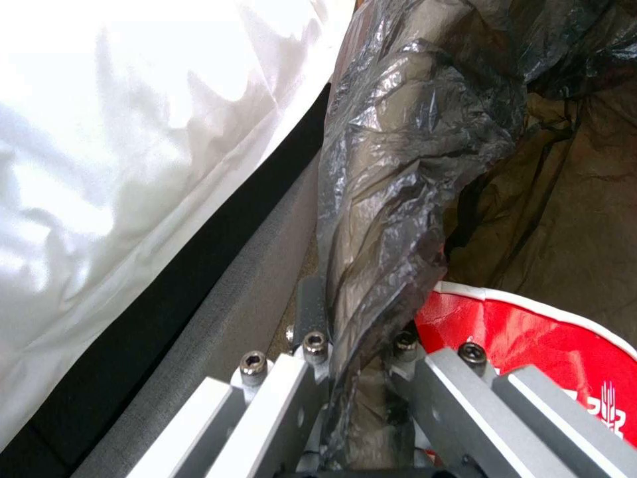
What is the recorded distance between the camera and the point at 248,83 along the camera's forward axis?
0.324 m

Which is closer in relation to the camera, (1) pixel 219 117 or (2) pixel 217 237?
(1) pixel 219 117

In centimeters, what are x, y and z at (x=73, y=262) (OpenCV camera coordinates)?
(-16.7, 1.1, 22.1)

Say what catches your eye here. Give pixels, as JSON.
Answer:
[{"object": "black bag liner", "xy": [398, 166]}, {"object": "red-and-white wrapper", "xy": [551, 346]}]

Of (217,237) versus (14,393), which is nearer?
(14,393)

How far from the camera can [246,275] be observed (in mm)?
487

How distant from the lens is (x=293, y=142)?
546mm

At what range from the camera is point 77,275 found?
0.736 feet

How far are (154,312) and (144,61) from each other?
19.9cm

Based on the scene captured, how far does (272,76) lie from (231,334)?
0.263 meters

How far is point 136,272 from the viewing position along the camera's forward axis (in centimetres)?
27.8

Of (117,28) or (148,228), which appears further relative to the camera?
(148,228)

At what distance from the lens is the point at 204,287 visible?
0.435 meters

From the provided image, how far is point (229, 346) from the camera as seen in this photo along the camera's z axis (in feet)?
1.486

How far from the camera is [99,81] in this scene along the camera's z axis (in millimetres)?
221

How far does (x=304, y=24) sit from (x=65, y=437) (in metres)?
0.382

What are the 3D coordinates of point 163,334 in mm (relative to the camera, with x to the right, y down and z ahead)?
(-180, 82, 379)

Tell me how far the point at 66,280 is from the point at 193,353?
20.2 centimetres
